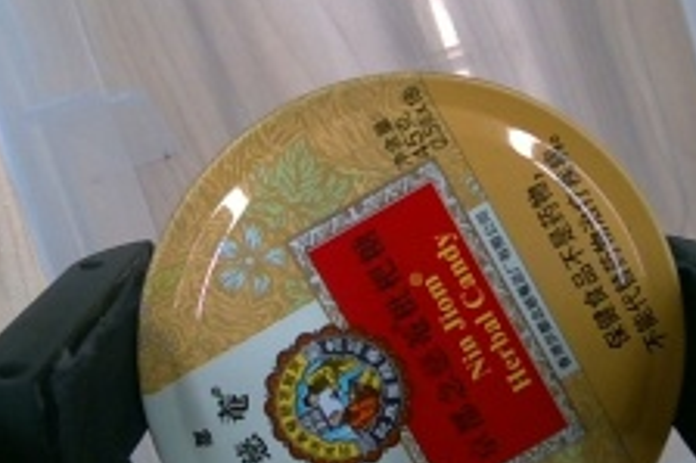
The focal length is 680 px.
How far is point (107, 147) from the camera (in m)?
0.207
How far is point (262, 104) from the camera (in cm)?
21.4
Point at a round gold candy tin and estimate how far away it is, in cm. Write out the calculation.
Position in the image: (408, 355)
Edges: (141, 335), (682, 335)
Size in pixels = 682 − 141 = 541 px
True size ≈ 6.6 cm
Depth = focal length × true size / size in pixels = 680 × 6.6 / 541 = 8.3 cm
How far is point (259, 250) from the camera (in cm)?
8.0
